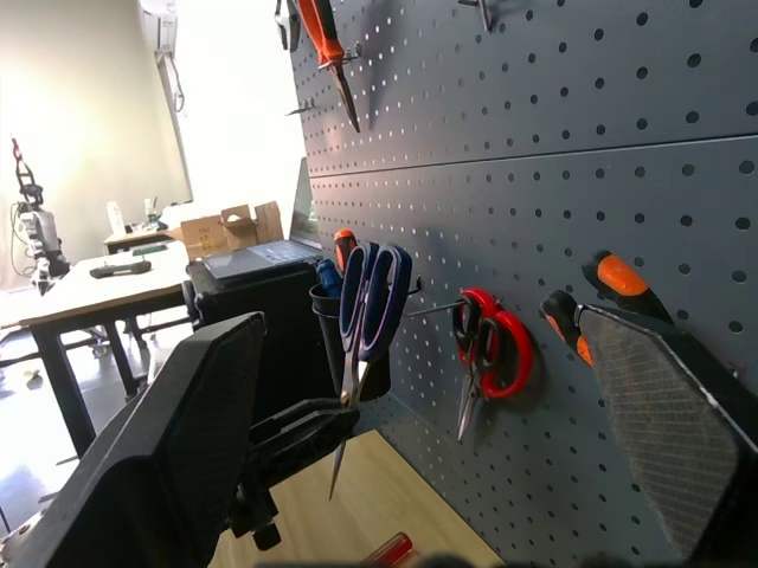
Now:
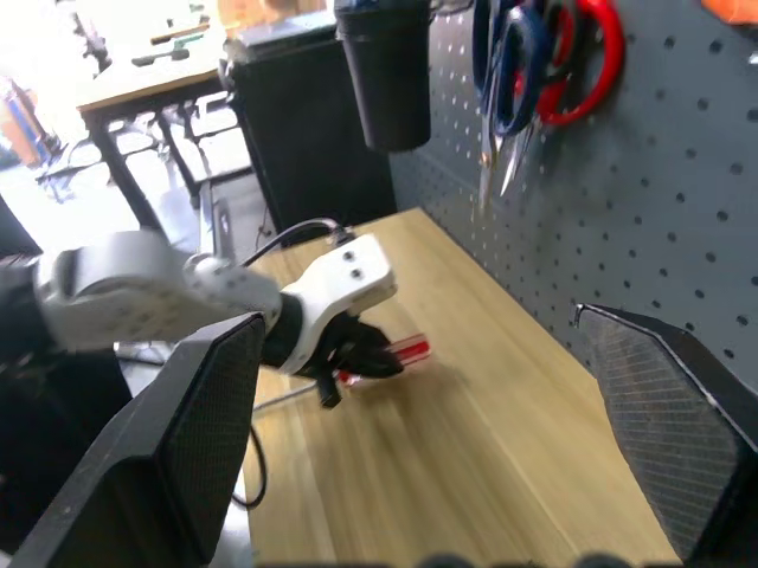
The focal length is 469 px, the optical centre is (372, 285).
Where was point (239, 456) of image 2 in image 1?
on the gripper
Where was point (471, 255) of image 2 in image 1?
[428, 481]
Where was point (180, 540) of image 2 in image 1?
on the gripper
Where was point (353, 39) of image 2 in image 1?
[325, 316]
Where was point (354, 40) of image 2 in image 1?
[326, 317]
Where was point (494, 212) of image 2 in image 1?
[449, 447]
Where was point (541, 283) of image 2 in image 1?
[498, 519]
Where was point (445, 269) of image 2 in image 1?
[405, 497]
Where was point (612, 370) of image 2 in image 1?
on the gripper
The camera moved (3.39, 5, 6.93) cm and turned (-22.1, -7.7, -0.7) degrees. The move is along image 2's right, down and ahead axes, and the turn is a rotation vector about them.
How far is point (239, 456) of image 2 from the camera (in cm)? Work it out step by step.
In image 1: it moves with the camera, so can't triangulate
Depth ≈ 8.6 cm
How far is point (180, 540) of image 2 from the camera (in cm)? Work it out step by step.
In image 1: it moves with the camera, so can't triangulate
Depth ≈ 6.9 cm
